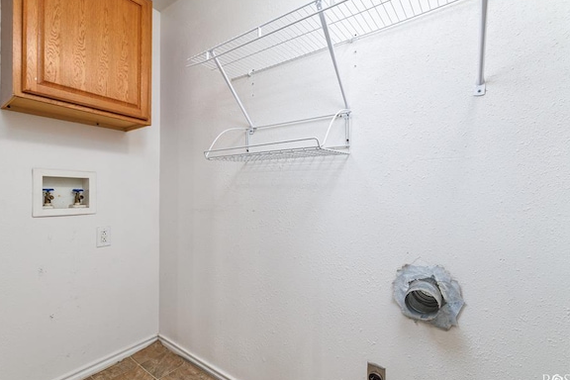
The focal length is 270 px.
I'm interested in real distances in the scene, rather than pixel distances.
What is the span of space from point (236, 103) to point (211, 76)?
27 centimetres

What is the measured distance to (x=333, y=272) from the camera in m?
1.12

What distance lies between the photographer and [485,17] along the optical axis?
76cm

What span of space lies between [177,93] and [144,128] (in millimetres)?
338

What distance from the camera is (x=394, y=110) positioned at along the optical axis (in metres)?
0.99

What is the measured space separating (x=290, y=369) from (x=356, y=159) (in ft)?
3.29

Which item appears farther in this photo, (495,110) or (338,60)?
(338,60)

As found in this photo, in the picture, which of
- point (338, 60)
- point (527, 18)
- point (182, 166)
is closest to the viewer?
point (527, 18)

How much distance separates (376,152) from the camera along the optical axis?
3.36 ft

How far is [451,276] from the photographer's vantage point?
0.89 m

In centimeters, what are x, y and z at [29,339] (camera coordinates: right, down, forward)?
(-129, 75, 132)

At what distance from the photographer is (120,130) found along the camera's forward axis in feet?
5.50

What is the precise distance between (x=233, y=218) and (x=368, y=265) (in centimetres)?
74

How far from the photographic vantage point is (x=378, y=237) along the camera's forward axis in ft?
3.35

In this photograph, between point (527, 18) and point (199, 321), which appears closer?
point (527, 18)

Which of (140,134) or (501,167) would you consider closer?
(501,167)

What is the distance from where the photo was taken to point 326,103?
1142 mm

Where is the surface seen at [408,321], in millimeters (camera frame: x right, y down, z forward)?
(439, 468, 966)

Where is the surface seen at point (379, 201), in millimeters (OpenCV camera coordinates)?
(354, 43, 1019)

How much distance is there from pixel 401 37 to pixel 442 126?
1.18 feet

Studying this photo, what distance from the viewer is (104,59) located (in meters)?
1.35

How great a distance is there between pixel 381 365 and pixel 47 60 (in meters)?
1.86

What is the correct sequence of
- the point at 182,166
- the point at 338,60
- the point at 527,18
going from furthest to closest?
the point at 182,166 → the point at 338,60 → the point at 527,18
